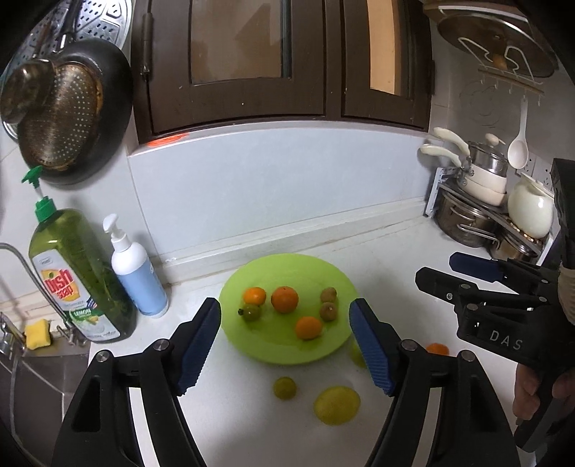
(1) How wide do my fingers need to spread to hold the orange @ (284,297) (cm)? No need to be exact.
Solution: 4
(2) What is the direct line distance between the orange @ (284,297) and the yellow-green round fruit @ (336,406) (cm)? No need to be exact.
Solution: 17
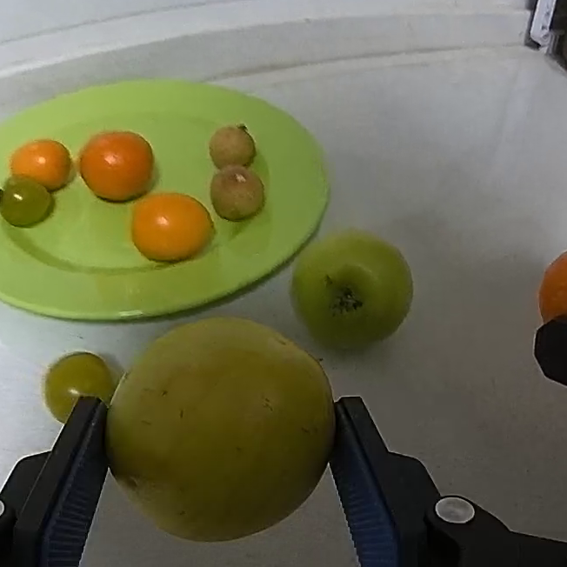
(3) How wide do my fingers need to spread to hold the small orange fruit @ (116,162) (cm)? No need to be exact.
Solution: 4
(4) What is the direct line distance between the small orange fruit @ (116,162) and the large yellow-green fruit @ (222,421) (cm)? No need to be exact.
Solution: 20
